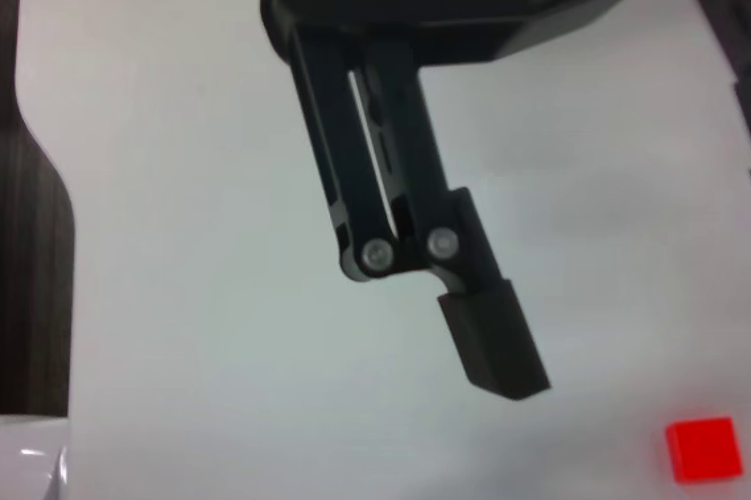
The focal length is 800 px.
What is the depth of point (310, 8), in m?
0.108
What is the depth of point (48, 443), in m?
0.761
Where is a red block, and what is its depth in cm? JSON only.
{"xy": [704, 446], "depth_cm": 21.3}
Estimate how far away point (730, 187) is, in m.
0.241
